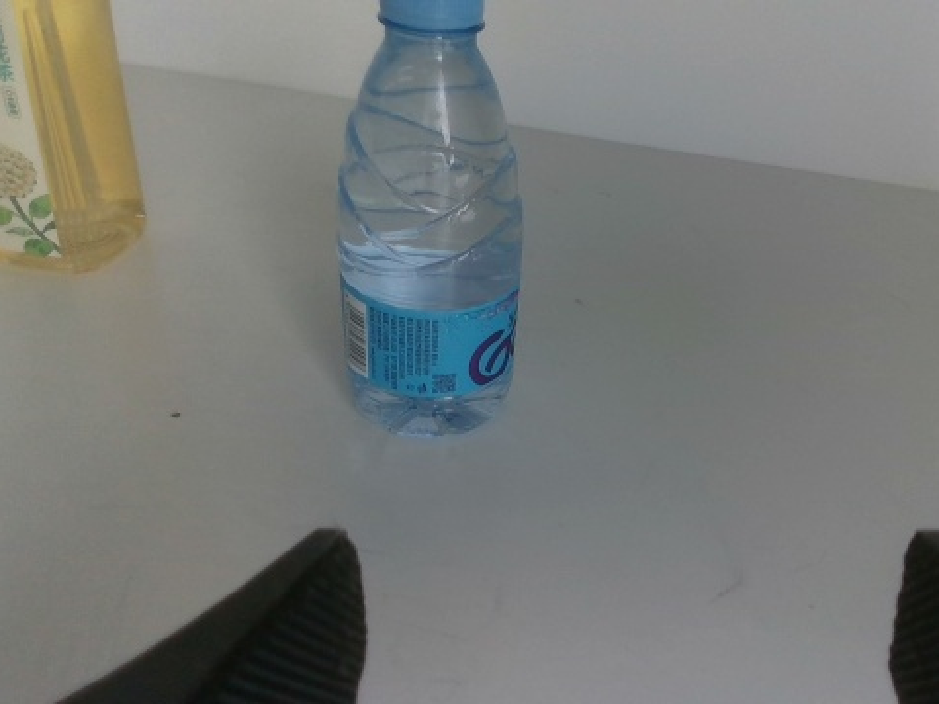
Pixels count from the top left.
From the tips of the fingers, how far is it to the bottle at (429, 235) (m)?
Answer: about 0.200 meters
